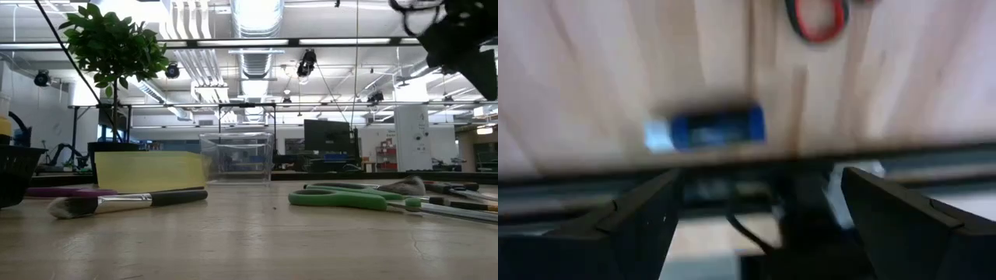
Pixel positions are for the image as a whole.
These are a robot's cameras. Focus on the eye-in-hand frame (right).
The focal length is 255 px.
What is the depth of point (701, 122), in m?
0.20
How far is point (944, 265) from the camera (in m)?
0.06
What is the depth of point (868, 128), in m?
0.25
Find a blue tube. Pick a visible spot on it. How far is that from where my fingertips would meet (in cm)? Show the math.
Where the fingertips would meet: at (770, 181), depth: about 10.9 cm
Blue tube: at (707, 129), depth: about 20.2 cm
Ahead = object depth - fingertip depth = 20.2 - 10.9 = 9.3 cm
Right of the fingertips: about -4.2 cm
Down from the fingertips: about -2.5 cm
Total distance = sqrt(ahead^2 + right^2 + down^2) = sqrt(9.3^2 + (-4.2)^2 + (-2.5)^2) = 10.5 cm
